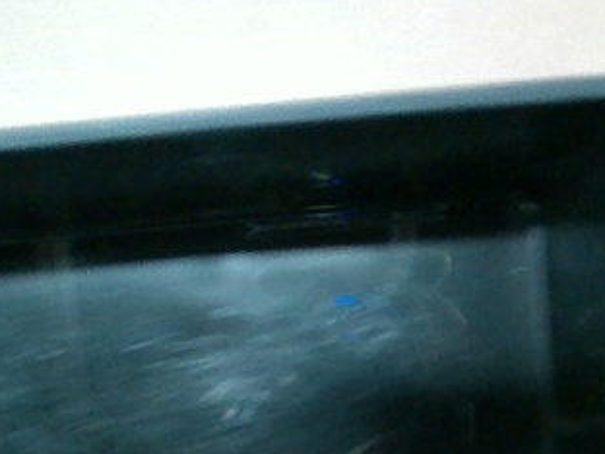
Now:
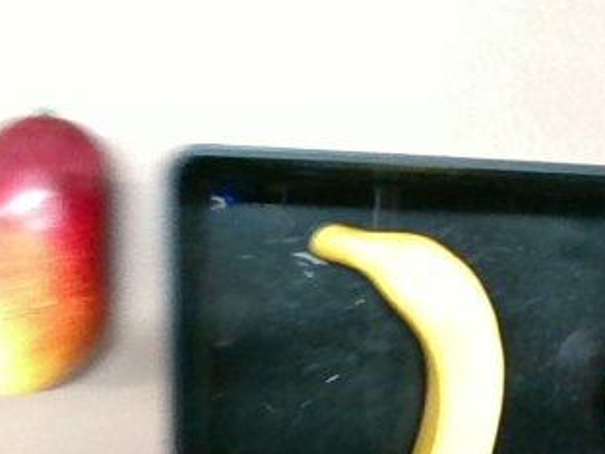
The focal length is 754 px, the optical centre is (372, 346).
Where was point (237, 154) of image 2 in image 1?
out of view
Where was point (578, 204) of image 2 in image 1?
[183, 244]
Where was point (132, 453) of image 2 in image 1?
out of view
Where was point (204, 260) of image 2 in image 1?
out of view
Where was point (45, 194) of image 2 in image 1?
out of view
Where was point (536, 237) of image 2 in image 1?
[119, 309]
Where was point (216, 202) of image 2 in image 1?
out of view
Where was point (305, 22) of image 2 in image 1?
out of view
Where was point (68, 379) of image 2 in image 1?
out of view
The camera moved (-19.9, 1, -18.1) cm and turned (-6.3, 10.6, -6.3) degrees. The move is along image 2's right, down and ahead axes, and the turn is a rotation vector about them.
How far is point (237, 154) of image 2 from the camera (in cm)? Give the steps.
Match in image 1: out of view, so can't triangulate
Depth ≈ 26.4 cm
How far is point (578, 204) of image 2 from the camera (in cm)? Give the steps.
Match in image 1: (183, 244)
Lens distortion: small
Without the rotation = (183, 244) rotated by (6.3, -10.6, 6.3) degrees = (38, 118)
Disparity in x = 38 − 578 = -540 px
Pixels from centre = 38 − 372 = -334 px
Depth = (focal length × move right − pixels from centre × move ahead) / disparity = (754 × (-19.9) − (-334) × (-18.1)) / (-540) = (-15004.6 − 6045.4) / (-540) = -21050 / (-540) = 39.0 cm
